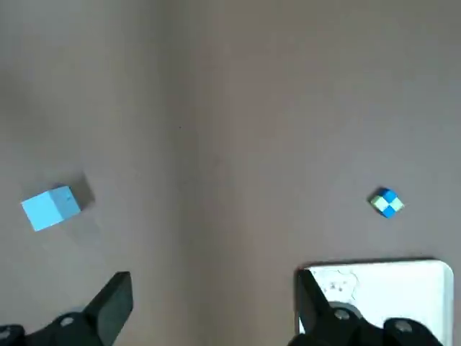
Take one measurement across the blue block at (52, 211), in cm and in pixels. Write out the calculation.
Physical size ≈ 6.0 cm
Opposite edges: (44, 192), (57, 223)
Size in pixels = √((57 − 44)² + (223 − 192)²) = 34 px
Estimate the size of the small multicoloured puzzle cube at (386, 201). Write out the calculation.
Physical size ≈ 4.9 cm
Opposite edges: (377, 192), (396, 211)
Size in pixels = √((396 − 377)² + (211 − 192)²) = 27 px
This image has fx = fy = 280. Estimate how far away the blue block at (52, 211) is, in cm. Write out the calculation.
Depth = focal length × physical size ÷ size in pixels = 280 × 6.0 ÷ 34 = 49.4 cm
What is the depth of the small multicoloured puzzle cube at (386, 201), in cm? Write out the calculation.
Depth = focal length × physical size ÷ size in pixels = 280 × 4.9 ÷ 27 = 50.8 cm
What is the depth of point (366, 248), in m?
0.560
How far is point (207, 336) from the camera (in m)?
0.591
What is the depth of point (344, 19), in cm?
50.5
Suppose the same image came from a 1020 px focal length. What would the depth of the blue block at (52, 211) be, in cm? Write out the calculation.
Depth = focal length × physical size ÷ size in pixels = 1020 × 6.0 ÷ 34 = 180.0 cm
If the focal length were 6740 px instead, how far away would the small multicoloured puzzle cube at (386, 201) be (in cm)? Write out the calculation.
Depth = focal length × physical size ÷ size in pixels = 6740 × 4.9 ÷ 27 = 1223.2 cm
